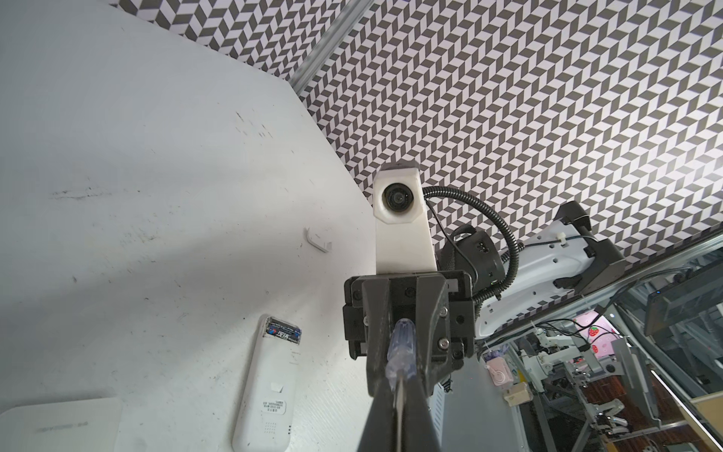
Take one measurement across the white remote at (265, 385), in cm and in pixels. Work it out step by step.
Physical size: about 5.5 cm
Opposite edges: (245, 382), (295, 391)
Size in pixels = sqrt((295 - 245)^2 + (391 - 382)^2) = 51 px
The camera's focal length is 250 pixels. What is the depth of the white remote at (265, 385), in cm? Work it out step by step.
Depth = focal length * physical size / size in pixels = 250 * 5.5 / 51 = 27.0 cm
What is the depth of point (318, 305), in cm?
40.5
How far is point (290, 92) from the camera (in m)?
0.738
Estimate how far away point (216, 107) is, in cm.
44.8
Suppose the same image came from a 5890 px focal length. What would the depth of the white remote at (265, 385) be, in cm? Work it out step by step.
Depth = focal length * physical size / size in pixels = 5890 * 5.5 / 51 = 635.2 cm
